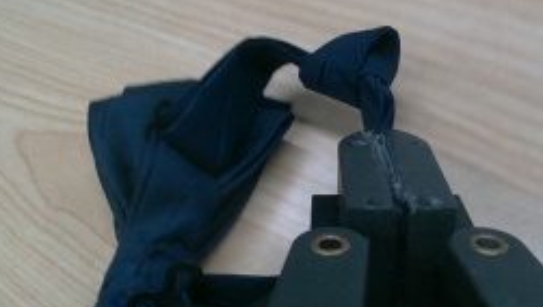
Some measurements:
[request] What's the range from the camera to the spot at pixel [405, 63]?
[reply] About 13.4 cm from the camera.
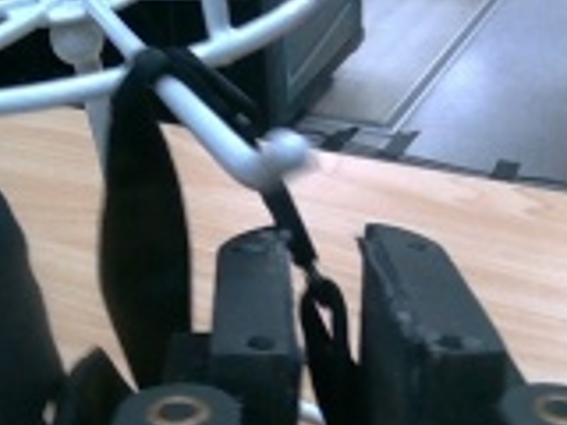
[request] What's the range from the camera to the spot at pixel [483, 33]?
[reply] About 224.2 cm from the camera.
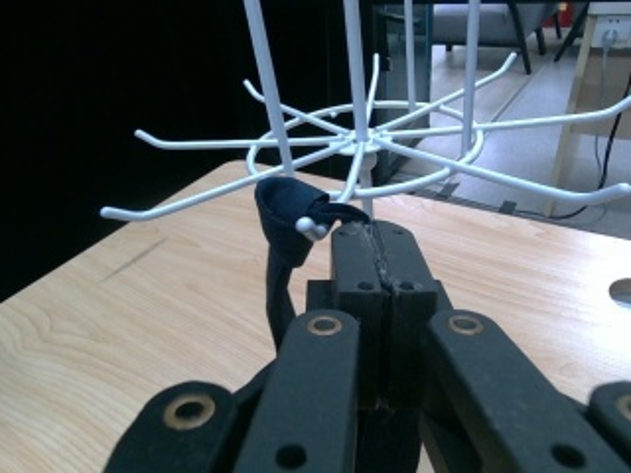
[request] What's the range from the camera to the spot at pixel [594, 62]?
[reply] About 118.0 cm from the camera.
